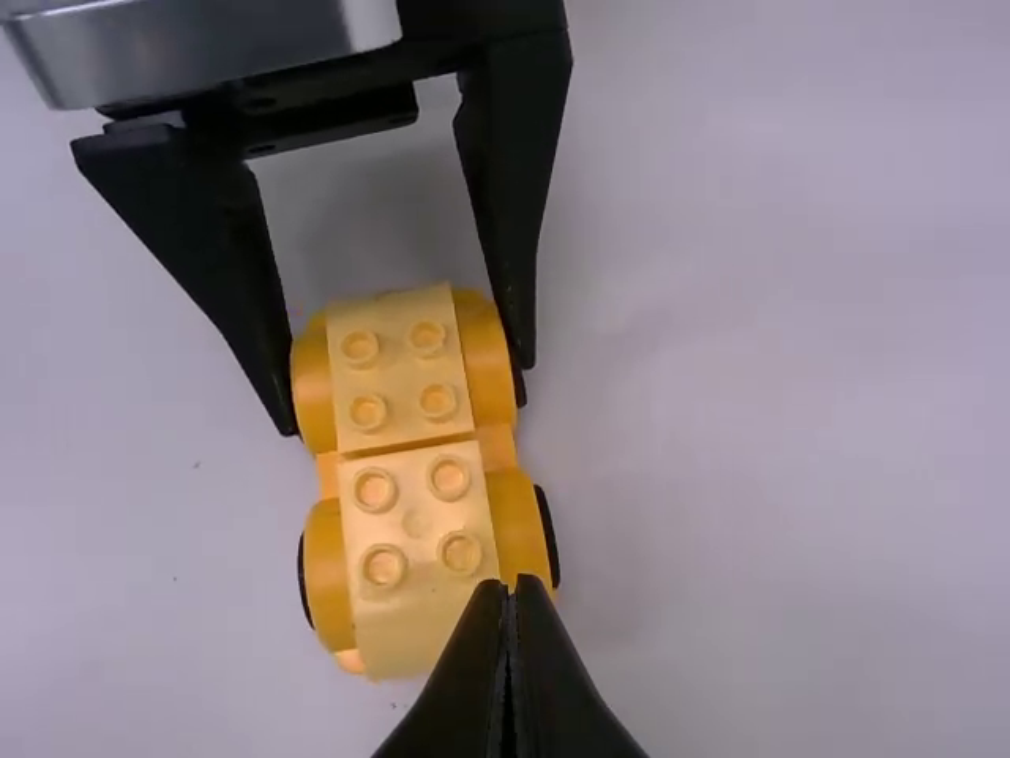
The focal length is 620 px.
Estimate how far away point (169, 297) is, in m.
0.195
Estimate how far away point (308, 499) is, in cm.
17.4
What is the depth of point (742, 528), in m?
0.171
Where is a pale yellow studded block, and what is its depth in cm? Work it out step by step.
Position in the image: (415, 512)
Edges: (348, 572), (496, 548)
Size in the image = √((496 - 348)² + (572 - 548)²) = 150 px
True size ≈ 3.2 cm
Distance = focal length · true size / size in the image = 620 · 3.2 / 150 = 13.2 cm
